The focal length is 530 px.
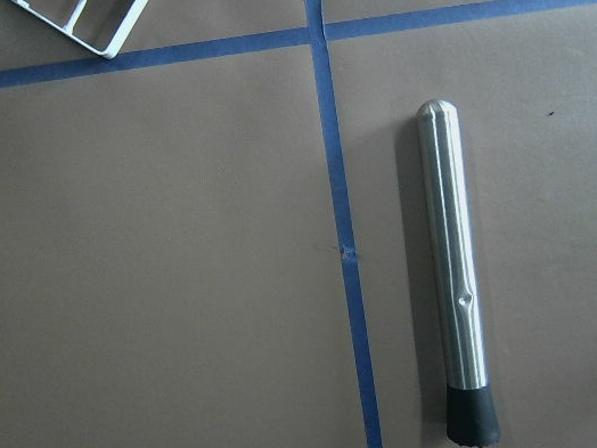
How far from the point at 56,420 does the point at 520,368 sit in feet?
0.968

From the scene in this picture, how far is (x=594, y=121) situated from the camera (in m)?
0.326

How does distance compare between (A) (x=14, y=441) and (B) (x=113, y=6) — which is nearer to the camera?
(B) (x=113, y=6)

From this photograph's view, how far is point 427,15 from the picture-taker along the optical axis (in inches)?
12.39

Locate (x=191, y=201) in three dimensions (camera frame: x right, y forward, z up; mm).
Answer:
(-65, 321, 14)

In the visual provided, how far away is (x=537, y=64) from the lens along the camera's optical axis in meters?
0.321

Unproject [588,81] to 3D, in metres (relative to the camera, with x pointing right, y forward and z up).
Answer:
(0.178, 0.323, 0.087)

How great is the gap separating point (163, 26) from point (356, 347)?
0.227 m

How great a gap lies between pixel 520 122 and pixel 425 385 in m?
0.175

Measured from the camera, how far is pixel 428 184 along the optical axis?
12.38 inches

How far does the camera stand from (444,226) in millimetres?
312

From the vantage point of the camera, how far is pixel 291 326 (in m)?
0.333

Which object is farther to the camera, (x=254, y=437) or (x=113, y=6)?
(x=254, y=437)

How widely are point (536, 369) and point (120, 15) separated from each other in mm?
337

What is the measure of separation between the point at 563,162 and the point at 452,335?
0.128 meters

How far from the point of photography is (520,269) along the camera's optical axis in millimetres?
335

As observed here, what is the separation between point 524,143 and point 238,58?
7.16 inches

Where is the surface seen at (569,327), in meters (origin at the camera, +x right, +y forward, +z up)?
(0.173, 0.340, -0.066)

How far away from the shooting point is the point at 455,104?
12.65 inches

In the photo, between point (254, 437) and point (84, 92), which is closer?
point (84, 92)

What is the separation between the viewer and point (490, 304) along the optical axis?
1.104 feet
